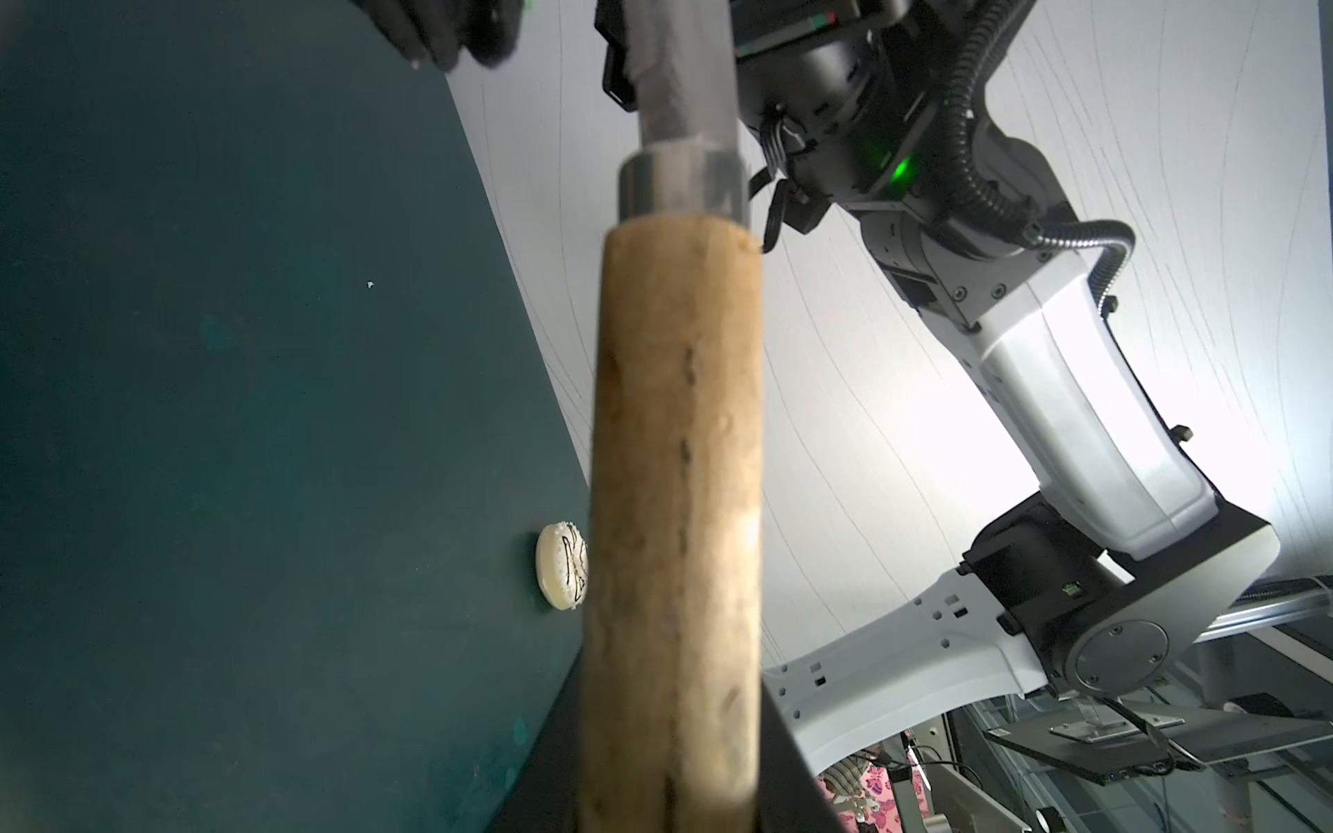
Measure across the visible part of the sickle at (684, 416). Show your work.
True size ≈ 2.1 cm
Endpoints: (593, 414), (762, 419)
Size in the image = sqrt((762 - 593)^2 + (419 - 414)^2) = 169 px
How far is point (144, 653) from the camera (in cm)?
14.0
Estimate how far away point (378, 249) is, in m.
0.305
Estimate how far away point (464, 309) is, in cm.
39.8
